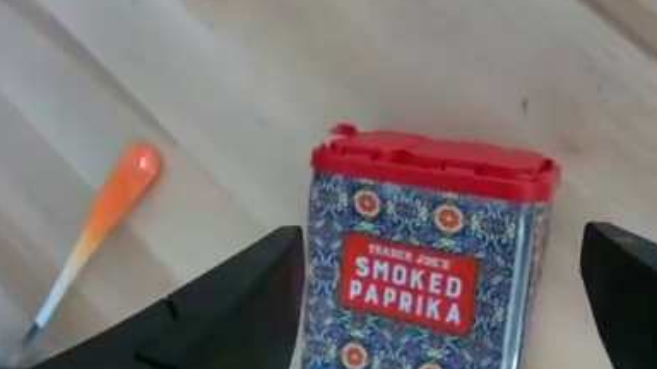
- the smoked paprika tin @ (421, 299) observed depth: 5.8 inches.
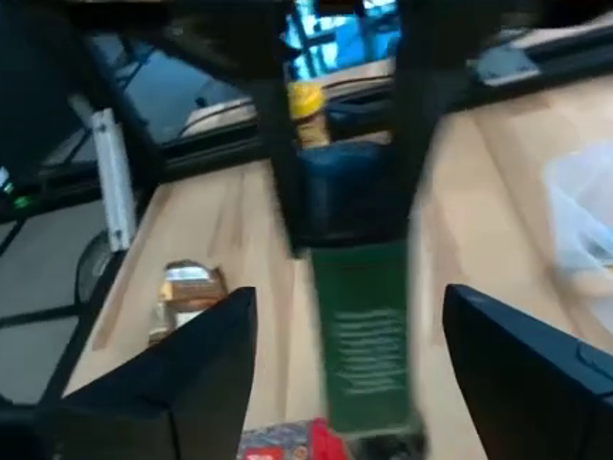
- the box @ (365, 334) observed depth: 4.9 inches.
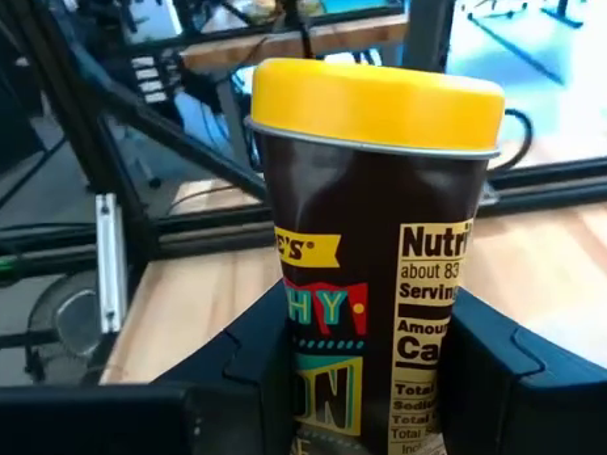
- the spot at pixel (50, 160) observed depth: 120.5 inches.
